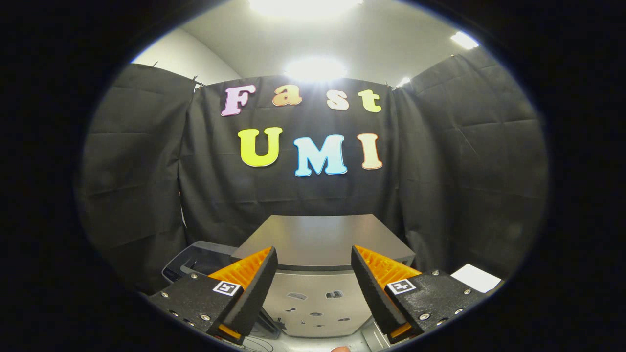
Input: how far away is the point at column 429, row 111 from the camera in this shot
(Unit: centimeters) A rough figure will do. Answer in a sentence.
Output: Along the camera's viewing axis, the point at column 429, row 111 is 78 centimeters out.
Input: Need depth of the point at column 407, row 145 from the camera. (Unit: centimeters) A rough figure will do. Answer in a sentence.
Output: In camera coordinates, the point at column 407, row 145 has a depth of 96 centimeters.
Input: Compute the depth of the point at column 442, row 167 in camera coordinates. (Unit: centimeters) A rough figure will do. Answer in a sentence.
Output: In this image, the depth of the point at column 442, row 167 is roughly 74 centimeters.
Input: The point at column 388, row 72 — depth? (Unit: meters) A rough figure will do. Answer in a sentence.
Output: The depth of the point at column 388, row 72 is 1.37 meters.
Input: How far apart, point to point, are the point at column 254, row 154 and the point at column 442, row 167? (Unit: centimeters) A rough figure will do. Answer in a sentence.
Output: The straight-line distance between the point at column 254, row 154 and the point at column 442, row 167 is 113 centimeters.
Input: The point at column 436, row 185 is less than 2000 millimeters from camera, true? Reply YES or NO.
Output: YES
